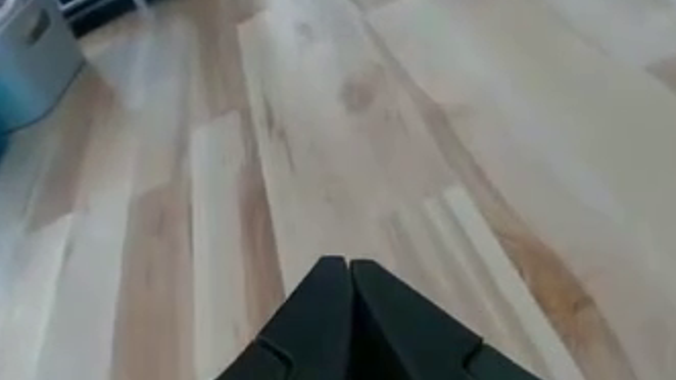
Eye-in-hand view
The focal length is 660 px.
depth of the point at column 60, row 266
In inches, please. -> Roughly 15.0 inches.
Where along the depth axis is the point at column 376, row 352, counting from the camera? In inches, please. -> Roughly 3.3 inches.
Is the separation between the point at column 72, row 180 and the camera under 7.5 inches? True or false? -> False.
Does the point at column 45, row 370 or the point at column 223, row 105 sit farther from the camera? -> The point at column 223, row 105.
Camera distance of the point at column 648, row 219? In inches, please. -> Roughly 9.6 inches.
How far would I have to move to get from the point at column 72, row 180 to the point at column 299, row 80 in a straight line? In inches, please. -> Roughly 7.1 inches.
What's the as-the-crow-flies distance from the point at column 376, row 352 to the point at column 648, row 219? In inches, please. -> Roughly 7.6 inches.
